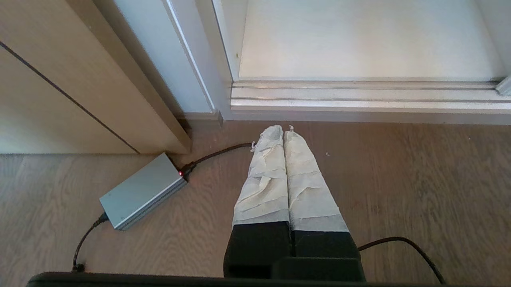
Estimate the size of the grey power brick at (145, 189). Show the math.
Physical size ≈ 21.3 cm
Opposite edges: (107, 217), (175, 168)
Size in pixels = √((175 - 107)² + (217 - 168)²) = 84 px
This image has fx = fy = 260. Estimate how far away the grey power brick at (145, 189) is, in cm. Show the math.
Depth = focal length × physical size / size in pixels = 260 × 21.3 / 84 = 65.9 cm
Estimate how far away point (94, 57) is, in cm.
41.3
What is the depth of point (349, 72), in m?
0.785
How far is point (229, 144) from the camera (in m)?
0.796
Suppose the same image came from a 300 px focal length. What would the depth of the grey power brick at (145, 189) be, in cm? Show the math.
Depth = focal length × physical size / size in pixels = 300 × 21.3 / 84 = 76.1 cm
